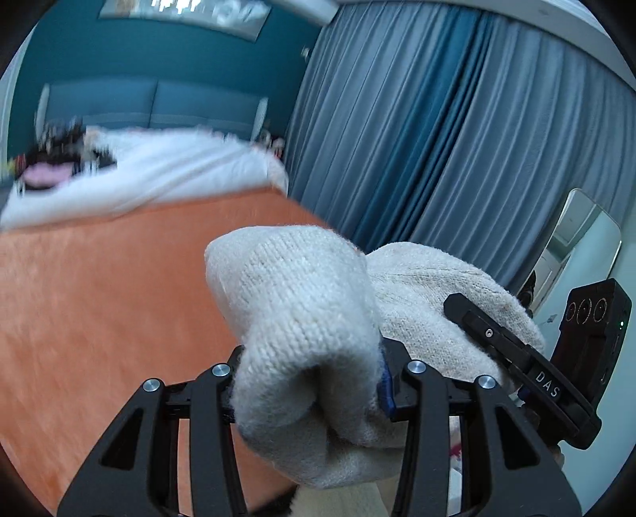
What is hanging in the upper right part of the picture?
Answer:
Blue and grey-blue curtains.
distance camera the white duvet at 167,171
Answer in cm.
Answer:
Approx. 95 cm.
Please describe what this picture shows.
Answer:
A black gripper holds a bundled piece of white knitted fabric in a bedroom, with a bed covered in white and orange bedding behind it.
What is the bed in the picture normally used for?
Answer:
It is normally used for sleeping or resting.
